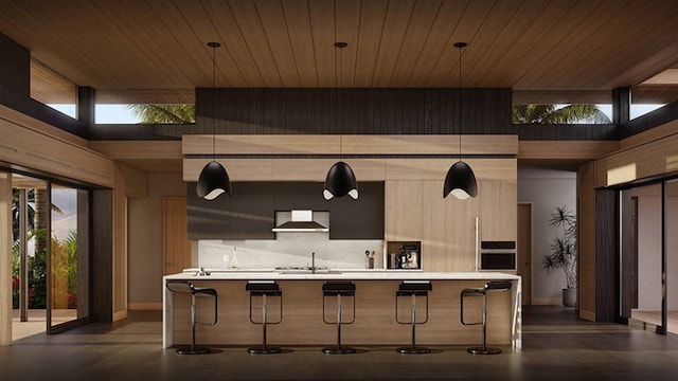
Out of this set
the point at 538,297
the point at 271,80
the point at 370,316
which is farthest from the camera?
the point at 538,297

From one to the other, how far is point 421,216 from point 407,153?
0.93 metres

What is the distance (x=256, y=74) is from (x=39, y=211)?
3.45m

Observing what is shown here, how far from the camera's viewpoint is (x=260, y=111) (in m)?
10.5

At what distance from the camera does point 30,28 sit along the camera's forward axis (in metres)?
7.62

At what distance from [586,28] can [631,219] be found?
4.41 meters

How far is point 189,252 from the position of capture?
1267 cm

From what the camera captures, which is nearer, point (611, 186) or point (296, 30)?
point (296, 30)

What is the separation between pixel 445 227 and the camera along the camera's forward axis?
1030 centimetres

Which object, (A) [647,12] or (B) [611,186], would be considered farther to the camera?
(B) [611,186]

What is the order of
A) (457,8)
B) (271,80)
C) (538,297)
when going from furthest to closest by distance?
1. (538,297)
2. (271,80)
3. (457,8)

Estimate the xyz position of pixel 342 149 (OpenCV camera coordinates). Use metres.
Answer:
(0.05, -0.59, 10.34)

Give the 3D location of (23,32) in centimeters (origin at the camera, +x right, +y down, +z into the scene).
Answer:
(-345, -173, 779)

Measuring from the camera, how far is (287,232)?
1069 centimetres

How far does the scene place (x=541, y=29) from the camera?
7508mm

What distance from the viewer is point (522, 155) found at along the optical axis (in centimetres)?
1084

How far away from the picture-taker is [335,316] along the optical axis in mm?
8469

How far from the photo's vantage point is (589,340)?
8945 millimetres

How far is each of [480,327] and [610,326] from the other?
9.52 ft

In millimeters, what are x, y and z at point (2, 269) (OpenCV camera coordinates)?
(-3925, 921, 8312)

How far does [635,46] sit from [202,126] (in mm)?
5918

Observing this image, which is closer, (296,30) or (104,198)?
(296,30)

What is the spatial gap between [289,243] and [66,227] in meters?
3.18
